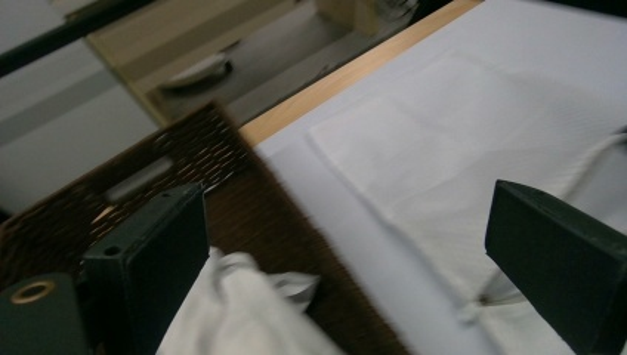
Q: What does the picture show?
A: A blurry view between dark gripper fingers shows a brown woven basket with white cloth in it, beside a white table with more white fabric on it.
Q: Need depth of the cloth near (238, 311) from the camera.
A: 29.8 centimeters.
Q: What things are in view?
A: Brown woven basket, white fabric, white table, dark gripper fingers
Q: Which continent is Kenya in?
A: Africa
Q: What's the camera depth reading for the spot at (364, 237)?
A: 34.3 centimeters.
